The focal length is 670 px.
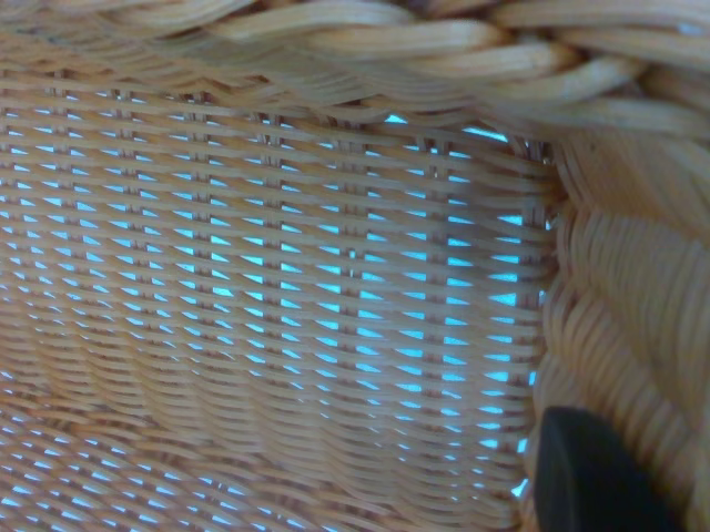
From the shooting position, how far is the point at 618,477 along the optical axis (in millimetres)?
96

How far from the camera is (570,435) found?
109 mm

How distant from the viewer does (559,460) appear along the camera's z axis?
0.11 m

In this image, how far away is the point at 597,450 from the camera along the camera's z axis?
0.10m

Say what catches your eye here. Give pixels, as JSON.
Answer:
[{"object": "brown basket", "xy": [279, 278]}]

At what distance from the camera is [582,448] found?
10.4cm

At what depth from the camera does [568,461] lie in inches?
4.02

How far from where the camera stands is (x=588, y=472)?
98 mm
